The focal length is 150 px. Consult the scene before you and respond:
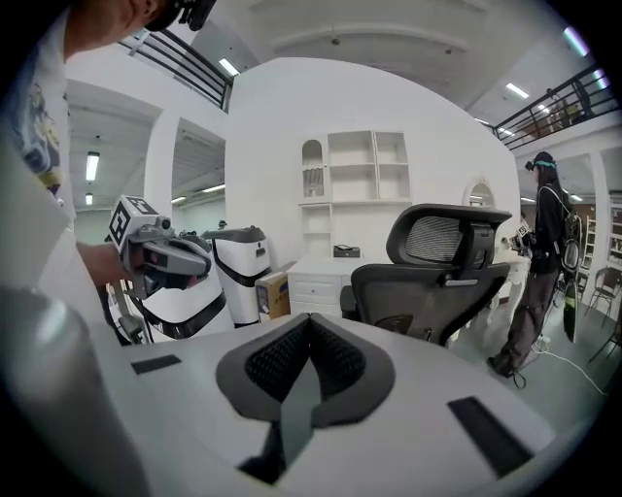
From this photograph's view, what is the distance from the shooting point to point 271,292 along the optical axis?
102.2cm

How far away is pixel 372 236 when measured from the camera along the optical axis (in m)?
1.32

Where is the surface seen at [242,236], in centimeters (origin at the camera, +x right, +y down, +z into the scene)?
(-57.5, -6.4, 113.9)

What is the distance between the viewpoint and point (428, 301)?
0.36 metres

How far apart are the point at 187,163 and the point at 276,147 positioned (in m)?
2.52

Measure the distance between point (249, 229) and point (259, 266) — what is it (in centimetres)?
33.9

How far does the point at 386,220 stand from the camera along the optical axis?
126.9 centimetres

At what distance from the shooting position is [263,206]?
1570mm

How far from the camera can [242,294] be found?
1100 mm

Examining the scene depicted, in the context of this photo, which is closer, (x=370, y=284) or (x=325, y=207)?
(x=370, y=284)

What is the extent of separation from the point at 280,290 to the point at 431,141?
1998 millimetres

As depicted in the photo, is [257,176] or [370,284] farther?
[257,176]

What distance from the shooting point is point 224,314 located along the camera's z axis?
82.7 cm

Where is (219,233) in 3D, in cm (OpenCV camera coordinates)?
(-78.4, -9.0, 111.2)

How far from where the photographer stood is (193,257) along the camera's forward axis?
173 mm

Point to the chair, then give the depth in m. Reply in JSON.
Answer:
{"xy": [438, 276], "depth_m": 0.292}

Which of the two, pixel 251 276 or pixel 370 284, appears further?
pixel 251 276

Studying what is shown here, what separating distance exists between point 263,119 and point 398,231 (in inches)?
78.60
